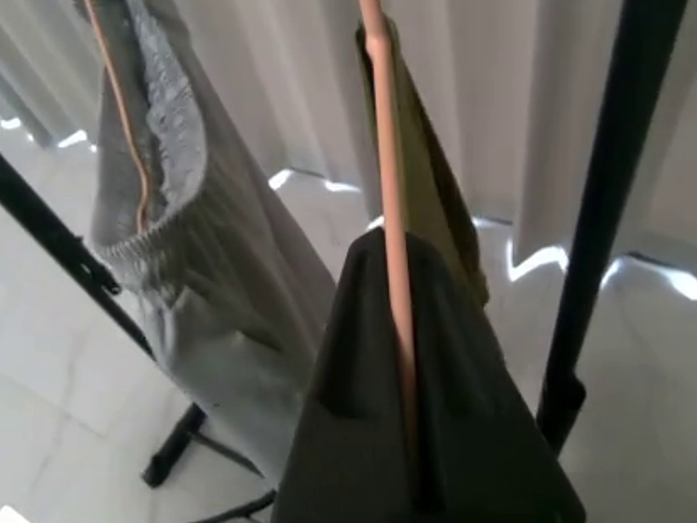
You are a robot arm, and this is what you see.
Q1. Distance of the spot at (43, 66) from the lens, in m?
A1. approx. 1.727 m

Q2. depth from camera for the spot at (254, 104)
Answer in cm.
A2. approx. 150.4 cm

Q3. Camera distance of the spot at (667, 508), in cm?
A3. approx. 99.7 cm

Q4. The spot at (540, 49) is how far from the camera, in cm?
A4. approx. 93.2 cm

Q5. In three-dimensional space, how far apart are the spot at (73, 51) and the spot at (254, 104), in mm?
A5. approx. 582 mm

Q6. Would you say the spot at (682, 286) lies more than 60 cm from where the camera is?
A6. yes

